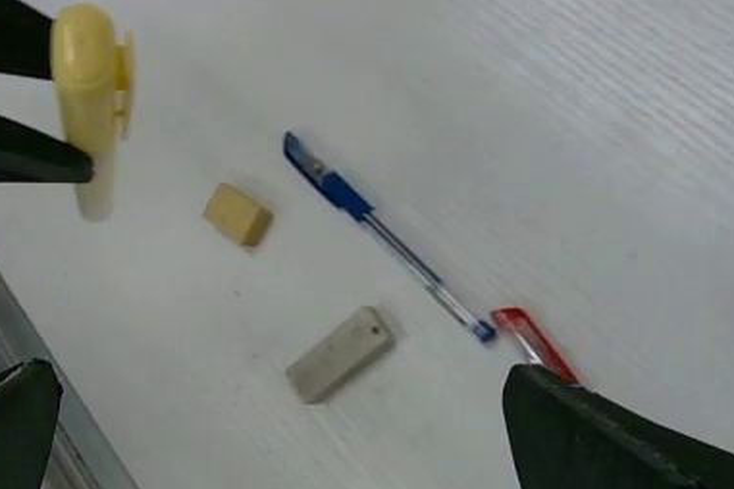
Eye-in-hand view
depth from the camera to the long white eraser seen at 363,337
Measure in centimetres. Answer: Its depth is about 35.2 cm.
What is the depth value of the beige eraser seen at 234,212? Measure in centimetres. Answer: Roughly 40.0 cm from the viewpoint.
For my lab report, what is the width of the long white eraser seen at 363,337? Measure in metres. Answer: Approximately 0.023 m.
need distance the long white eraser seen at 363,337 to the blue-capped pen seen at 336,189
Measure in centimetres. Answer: I'd say 7.5 cm.
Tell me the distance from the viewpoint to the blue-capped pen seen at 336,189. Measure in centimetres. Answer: The camera is 37.4 cm from the blue-capped pen seen at 336,189.
